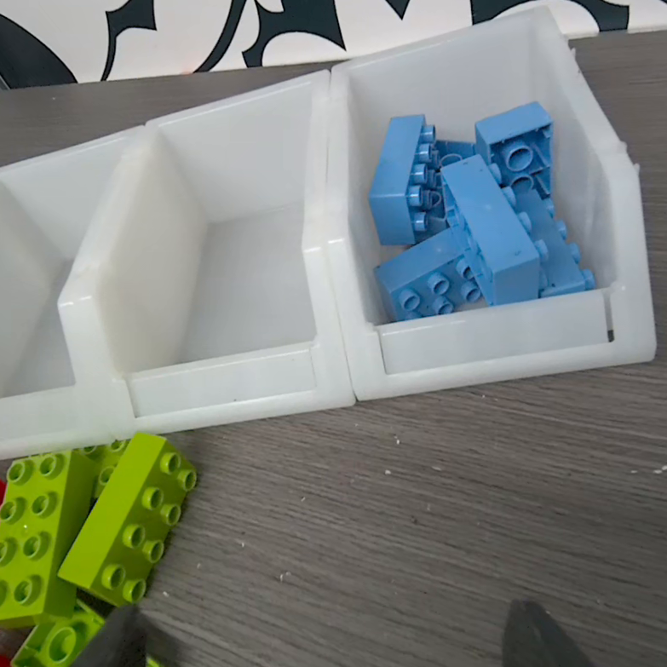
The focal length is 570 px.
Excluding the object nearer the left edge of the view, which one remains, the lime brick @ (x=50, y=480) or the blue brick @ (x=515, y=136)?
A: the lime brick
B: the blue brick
B
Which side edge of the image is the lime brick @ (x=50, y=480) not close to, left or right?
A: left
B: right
B
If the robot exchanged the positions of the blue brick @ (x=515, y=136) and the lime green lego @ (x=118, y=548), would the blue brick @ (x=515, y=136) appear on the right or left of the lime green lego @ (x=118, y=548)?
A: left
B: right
A
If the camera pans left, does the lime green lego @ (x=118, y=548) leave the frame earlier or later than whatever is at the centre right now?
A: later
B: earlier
A
